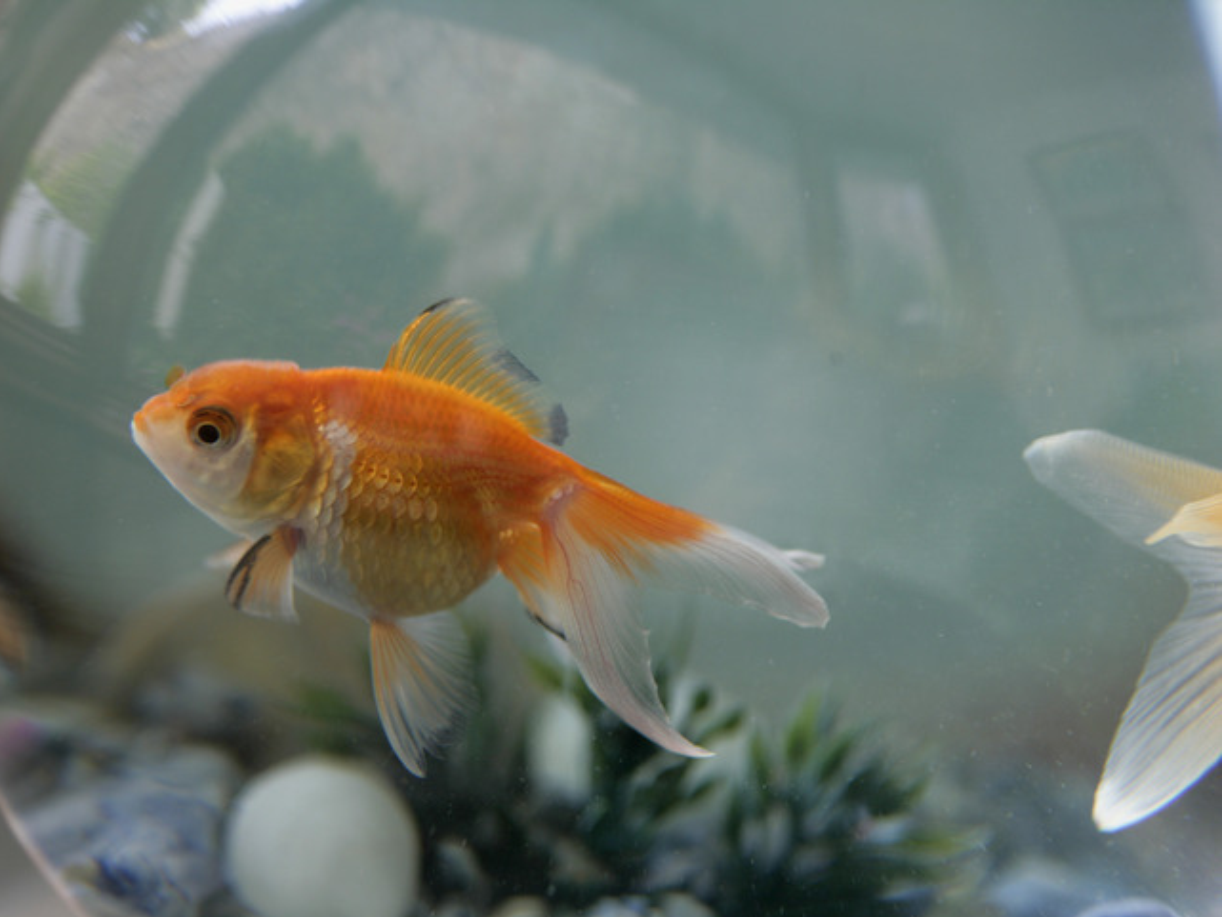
From the lens, the orange fish body at 443,517 is about 8.1 inches away.
The picture puts point 260,63 at a depth of 8.8 inches.
From the lens, the white pebble at 325,849 is about 9.0 inches away.
distance from point 572,452 to point 917,246 is roughly 1.8 inches
In this image, the depth of the green aquarium plant at 692,820 is roughly 8.7 inches.
From the look of it, point 616,256 is 8.3 inches from the camera.
The distance of point 616,256 from the white pebble at 325,849 is about 3.2 inches.
